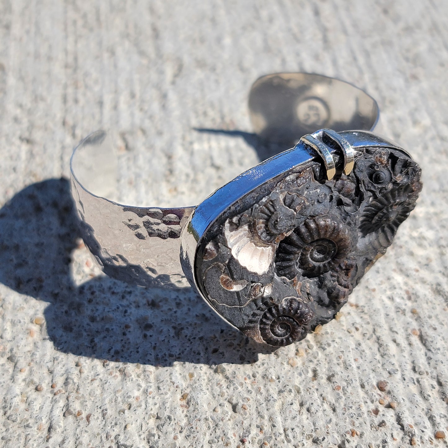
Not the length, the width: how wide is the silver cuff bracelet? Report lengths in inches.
About 2.6in.

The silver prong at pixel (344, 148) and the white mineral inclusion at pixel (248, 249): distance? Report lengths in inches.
About 1.1in.

